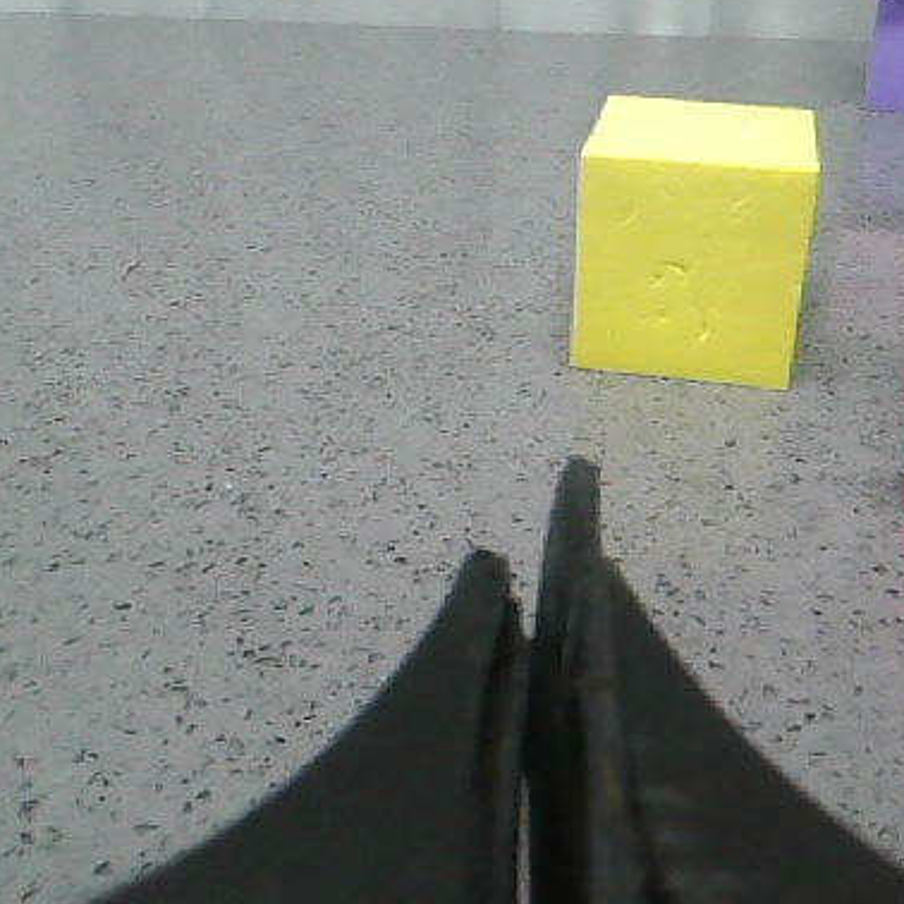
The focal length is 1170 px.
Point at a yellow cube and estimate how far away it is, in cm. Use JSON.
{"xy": [697, 211], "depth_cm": 29.8}
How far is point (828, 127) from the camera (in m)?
0.547
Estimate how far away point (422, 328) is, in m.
0.346
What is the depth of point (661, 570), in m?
0.246
